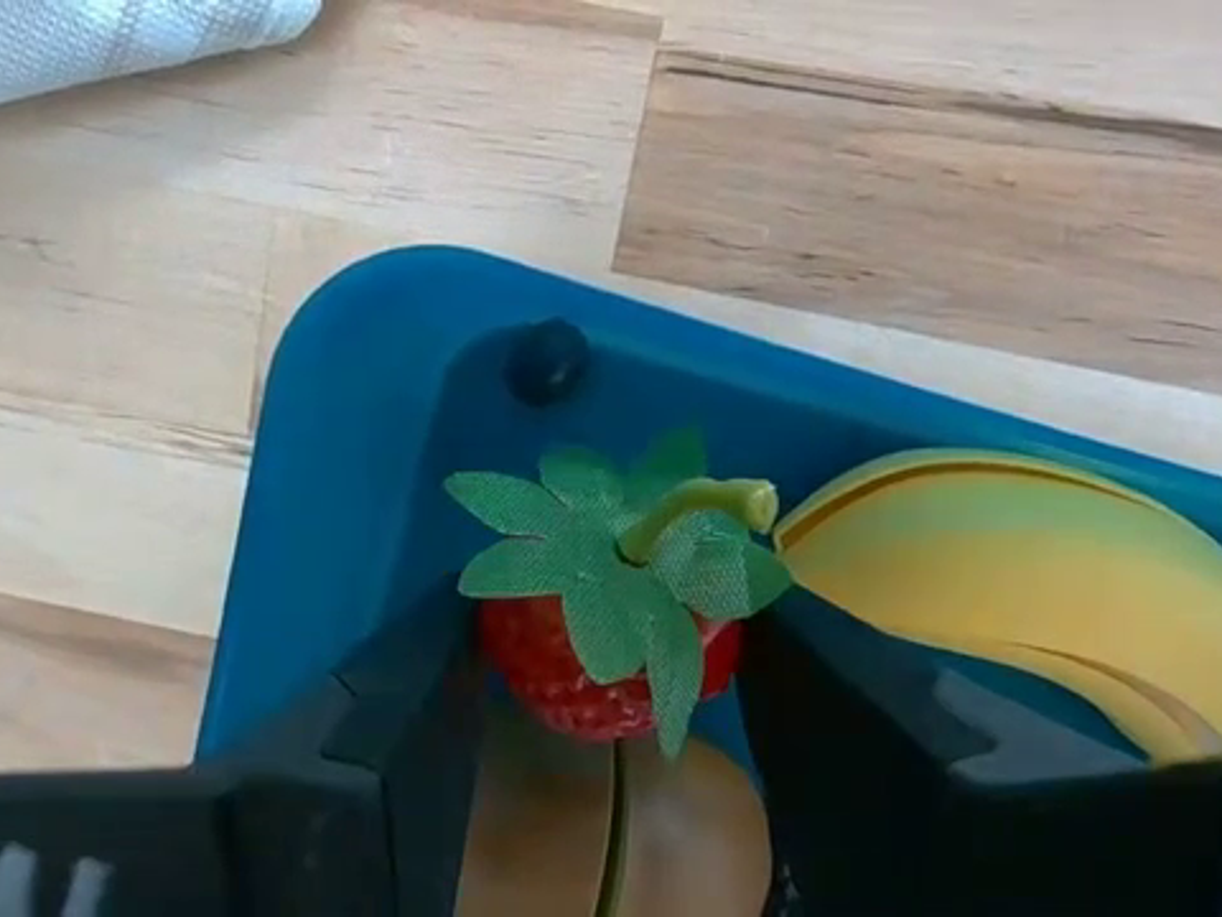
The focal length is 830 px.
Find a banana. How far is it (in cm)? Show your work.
Location: (1034, 574)
Opposite edges: (1035, 673), (1122, 488)
Span in the image = sqrt((1122 - 1035)^2 + (673 - 488)^2) = 204 px
Physical span: about 3.3 cm
Depth = focal length * physical span / span in the image = 830 * 3.3 / 204 = 13.4 cm
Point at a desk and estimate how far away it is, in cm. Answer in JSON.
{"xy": [14, 281], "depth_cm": 15.8}
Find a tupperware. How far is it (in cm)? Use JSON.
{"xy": [347, 406], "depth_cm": 11.2}
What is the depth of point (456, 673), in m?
0.08
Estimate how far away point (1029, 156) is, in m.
0.14
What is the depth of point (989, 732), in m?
0.06
